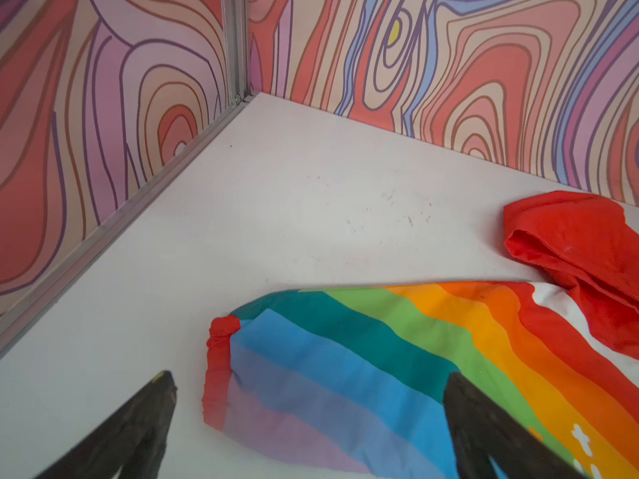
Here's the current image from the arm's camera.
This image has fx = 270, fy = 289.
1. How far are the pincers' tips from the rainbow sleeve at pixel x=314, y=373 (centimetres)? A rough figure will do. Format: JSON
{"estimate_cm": 14}
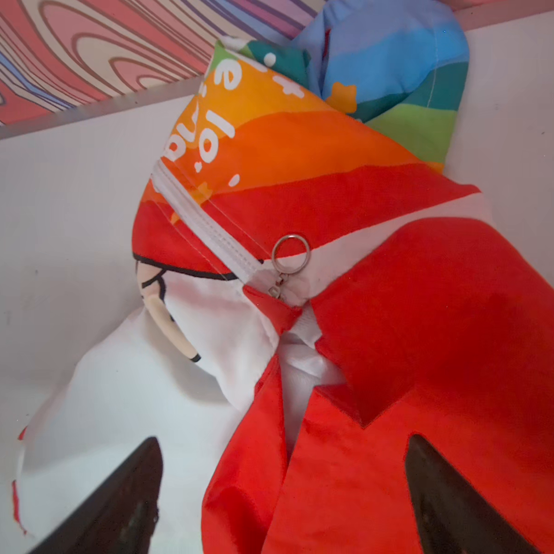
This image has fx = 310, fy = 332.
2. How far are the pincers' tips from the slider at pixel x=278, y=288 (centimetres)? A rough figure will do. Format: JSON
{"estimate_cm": 9}
